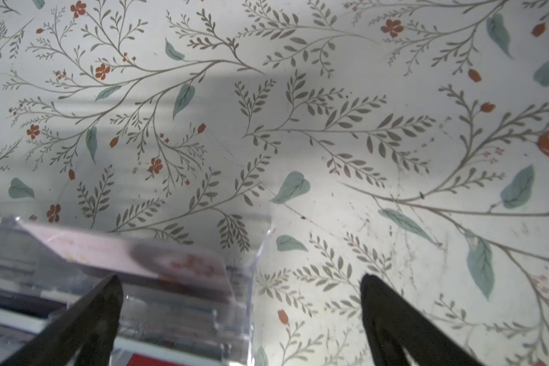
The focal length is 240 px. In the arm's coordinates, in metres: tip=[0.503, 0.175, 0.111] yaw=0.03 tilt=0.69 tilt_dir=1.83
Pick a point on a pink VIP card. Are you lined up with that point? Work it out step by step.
Pink VIP card: at (133, 253)
Where the gripper would land if lowered vertically: (263, 247)
Gap right in the image: about -0.040 m
Gap up in the image: about 0.013 m (measured parallel to the ground, though from here the point appears below the landing spot)
Image right, in the arm's axes = (cos(yaw), sin(yaw)) = (cos(0.03), sin(0.03)) = (1.000, 0.030)
Image up, in the arm's axes = (-sin(yaw), cos(yaw)) = (-0.030, 1.000)
Move = gap right * image right + gap up * image up = -0.040 * (1.000, 0.030) + 0.013 * (-0.030, 1.000) = (-0.040, 0.012) m
New position = tip + move = (0.503, 0.175) + (-0.040, 0.012) = (0.463, 0.187) m
Length of the move = sqrt((-0.040)^2 + 0.012^2) = 0.042 m
Lined up (within 0.02 m)? 0.042 >= 0.02, so no
